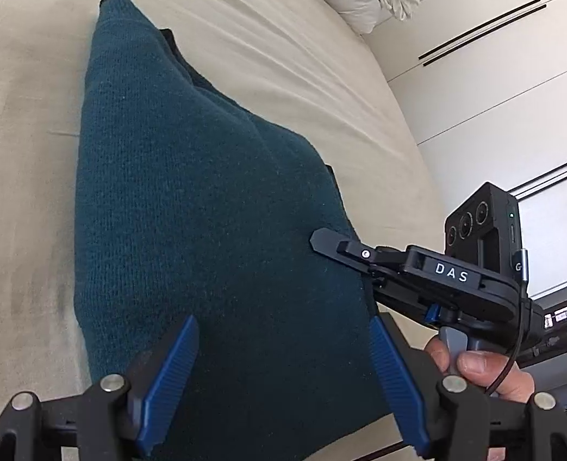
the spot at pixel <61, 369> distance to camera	11.2 centimeters
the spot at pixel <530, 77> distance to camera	131.6 centimeters
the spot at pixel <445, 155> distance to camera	164.2 centimeters
